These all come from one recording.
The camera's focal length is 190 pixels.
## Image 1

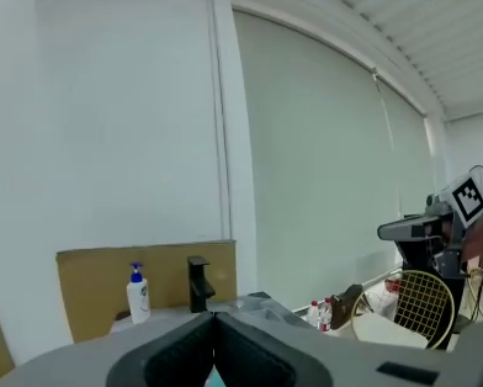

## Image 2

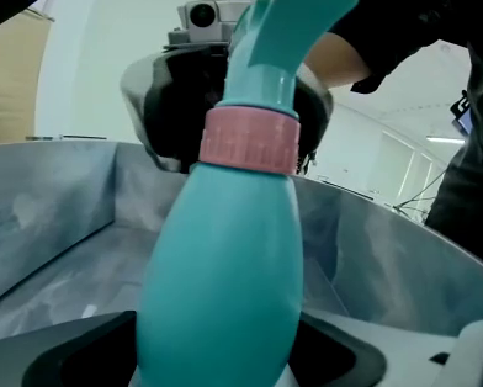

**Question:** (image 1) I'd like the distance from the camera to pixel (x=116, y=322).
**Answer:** About 37.7 centimeters.

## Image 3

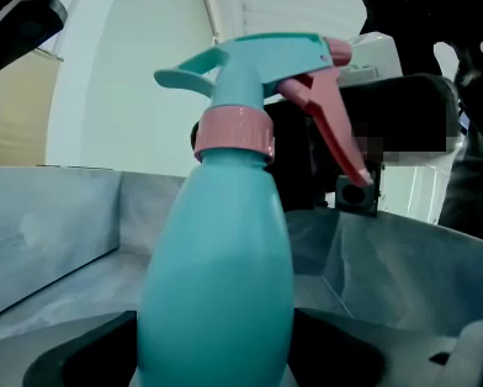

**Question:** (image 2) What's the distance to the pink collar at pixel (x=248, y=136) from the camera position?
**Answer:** About 6.9 centimeters.

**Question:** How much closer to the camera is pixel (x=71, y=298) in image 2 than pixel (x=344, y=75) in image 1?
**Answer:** 137.4 centimeters.

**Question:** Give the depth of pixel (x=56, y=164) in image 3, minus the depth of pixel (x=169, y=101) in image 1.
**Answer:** -40.6 centimeters.

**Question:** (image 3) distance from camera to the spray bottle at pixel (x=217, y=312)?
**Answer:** About 6.5 centimeters.

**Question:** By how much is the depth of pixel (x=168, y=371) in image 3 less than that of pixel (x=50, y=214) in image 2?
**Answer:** 7.8 centimeters.

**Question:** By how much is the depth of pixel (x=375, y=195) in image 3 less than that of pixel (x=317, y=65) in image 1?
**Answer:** 119.2 centimeters.

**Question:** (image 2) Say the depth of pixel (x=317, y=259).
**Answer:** About 29.5 centimeters.

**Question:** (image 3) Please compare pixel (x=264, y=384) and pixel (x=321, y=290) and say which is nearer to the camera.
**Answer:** Pixel (x=264, y=384).

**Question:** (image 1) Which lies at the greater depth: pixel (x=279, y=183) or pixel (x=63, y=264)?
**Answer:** Pixel (x=279, y=183).

